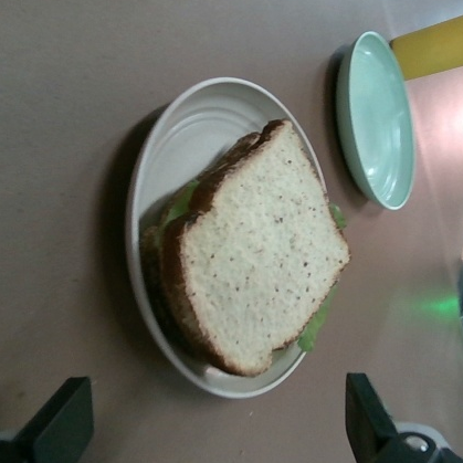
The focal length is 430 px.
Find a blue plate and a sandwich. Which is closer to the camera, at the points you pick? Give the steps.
Blue plate: pixel (376, 135), depth ~ 53.0 cm
Sandwich: pixel (246, 253), depth ~ 24.0 cm
Comparison: 24.0 < 53.0
Closer: sandwich
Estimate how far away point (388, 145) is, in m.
0.556
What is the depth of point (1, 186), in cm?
18.3
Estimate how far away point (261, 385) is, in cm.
28.0
